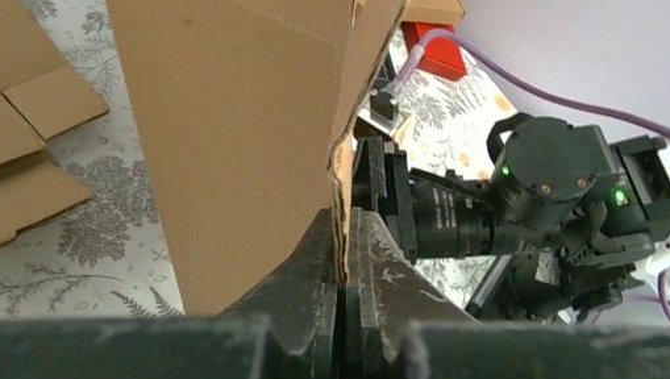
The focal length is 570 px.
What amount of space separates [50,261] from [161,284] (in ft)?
0.260

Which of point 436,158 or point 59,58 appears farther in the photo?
point 436,158

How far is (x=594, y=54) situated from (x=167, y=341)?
0.870 meters

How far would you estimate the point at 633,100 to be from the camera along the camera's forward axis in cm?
78.7

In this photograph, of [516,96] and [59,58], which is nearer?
[59,58]

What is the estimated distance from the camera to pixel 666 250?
1.650 ft

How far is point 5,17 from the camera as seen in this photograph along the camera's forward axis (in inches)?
18.01

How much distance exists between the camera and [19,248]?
15.87 inches

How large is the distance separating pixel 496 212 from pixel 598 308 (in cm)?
26.2

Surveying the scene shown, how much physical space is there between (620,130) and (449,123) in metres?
0.278

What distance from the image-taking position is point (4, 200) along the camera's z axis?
1.279 feet

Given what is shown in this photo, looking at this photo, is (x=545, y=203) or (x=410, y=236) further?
(x=410, y=236)

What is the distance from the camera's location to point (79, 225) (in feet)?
1.418

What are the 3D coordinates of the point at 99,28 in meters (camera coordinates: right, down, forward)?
(-0.216, -0.149, 0.519)

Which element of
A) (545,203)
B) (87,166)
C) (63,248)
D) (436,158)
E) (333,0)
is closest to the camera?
(333,0)

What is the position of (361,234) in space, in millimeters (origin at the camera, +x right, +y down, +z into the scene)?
(6, 9, 120)

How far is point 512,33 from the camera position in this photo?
2.750 feet

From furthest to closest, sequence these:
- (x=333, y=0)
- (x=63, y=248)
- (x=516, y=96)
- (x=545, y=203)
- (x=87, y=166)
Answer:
(x=516, y=96), (x=87, y=166), (x=63, y=248), (x=545, y=203), (x=333, y=0)

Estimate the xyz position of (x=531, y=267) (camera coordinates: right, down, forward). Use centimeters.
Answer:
(22.0, 8.7, 63.0)

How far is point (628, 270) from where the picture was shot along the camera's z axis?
20.38 inches

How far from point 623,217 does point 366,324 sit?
0.368 metres

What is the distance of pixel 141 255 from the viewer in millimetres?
447

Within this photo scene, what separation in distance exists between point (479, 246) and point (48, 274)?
302mm
